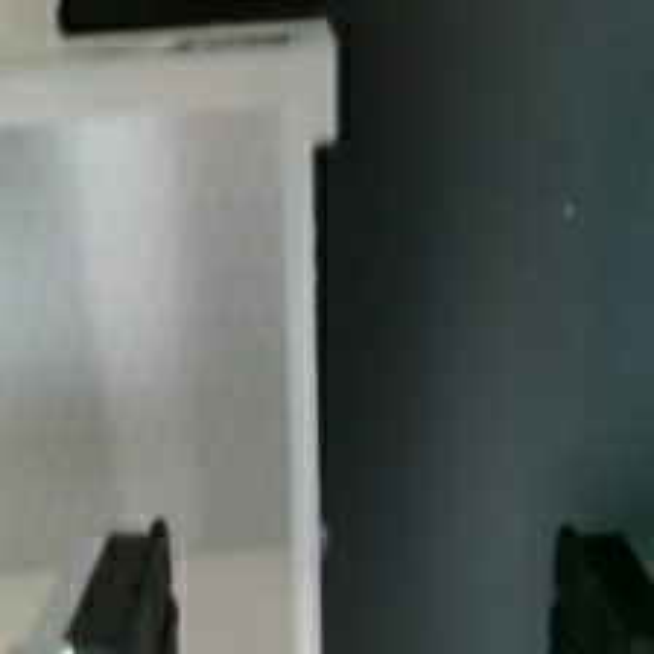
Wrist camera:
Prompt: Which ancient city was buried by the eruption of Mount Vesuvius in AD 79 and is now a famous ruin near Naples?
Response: Pompeii

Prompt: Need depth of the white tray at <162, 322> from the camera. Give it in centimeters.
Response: Approx. 12.1 cm

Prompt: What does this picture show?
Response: A blurry close view shows a pale, white-rimmed object on the left beside a plain dark surface, with dark gripper tips at the bottom.

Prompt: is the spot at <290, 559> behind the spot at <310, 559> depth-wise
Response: Yep

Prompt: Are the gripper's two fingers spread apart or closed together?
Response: The two fingers are spread apart.

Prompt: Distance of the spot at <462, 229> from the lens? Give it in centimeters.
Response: Approx. 12.1 cm

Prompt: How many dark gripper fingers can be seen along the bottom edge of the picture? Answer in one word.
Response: Two

